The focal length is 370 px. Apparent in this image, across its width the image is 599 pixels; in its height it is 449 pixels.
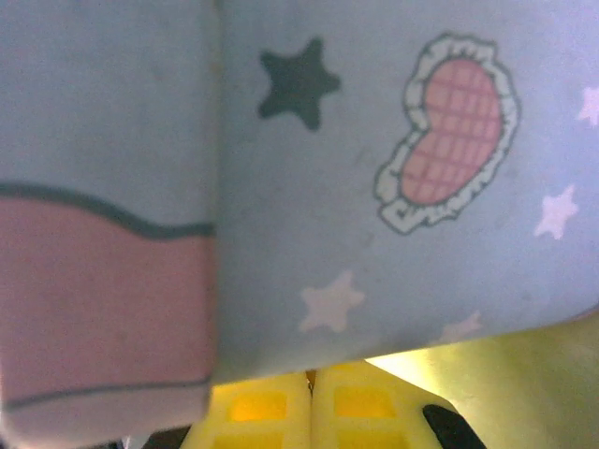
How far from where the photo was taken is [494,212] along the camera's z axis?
2.11 inches

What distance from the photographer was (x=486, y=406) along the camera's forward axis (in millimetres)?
76

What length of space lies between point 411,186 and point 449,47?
0.018 metres

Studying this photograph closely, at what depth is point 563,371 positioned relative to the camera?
61 millimetres

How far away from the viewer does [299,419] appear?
0.060m

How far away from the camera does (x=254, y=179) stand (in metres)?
0.044

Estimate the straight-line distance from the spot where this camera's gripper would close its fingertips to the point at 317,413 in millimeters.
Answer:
32

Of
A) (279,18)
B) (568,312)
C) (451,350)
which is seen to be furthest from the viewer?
(451,350)

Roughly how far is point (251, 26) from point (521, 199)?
0.045 meters

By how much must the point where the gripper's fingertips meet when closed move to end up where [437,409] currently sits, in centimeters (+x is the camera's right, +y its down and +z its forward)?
(2.2, -0.5, -3.1)

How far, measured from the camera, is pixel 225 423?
2.38 inches

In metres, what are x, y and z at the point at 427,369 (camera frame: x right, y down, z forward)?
(0.032, 0.037, 0.092)

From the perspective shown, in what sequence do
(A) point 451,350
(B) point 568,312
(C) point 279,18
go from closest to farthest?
(C) point 279,18 → (B) point 568,312 → (A) point 451,350

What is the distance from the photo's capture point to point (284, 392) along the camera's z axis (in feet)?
0.230

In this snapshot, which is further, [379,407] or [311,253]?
[379,407]

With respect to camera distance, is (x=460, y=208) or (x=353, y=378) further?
(x=353, y=378)

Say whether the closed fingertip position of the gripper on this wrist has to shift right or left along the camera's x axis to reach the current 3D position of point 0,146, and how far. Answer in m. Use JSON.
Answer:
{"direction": "left", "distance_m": 0.031}

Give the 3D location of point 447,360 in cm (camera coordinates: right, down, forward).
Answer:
(3.4, 3.2, 8.6)

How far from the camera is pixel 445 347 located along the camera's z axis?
0.086m

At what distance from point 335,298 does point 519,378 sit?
4.4 centimetres

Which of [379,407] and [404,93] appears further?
[379,407]

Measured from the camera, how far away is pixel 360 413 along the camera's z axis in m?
0.072

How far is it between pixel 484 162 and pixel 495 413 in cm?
5.4

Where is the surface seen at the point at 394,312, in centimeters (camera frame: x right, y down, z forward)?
(1.4, 1.3, 5.4)
